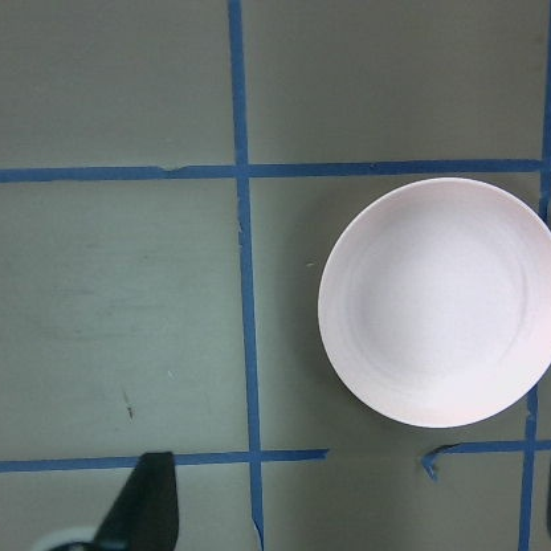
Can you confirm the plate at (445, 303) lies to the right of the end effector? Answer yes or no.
Yes
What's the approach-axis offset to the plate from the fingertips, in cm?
Approximately 34.2 cm
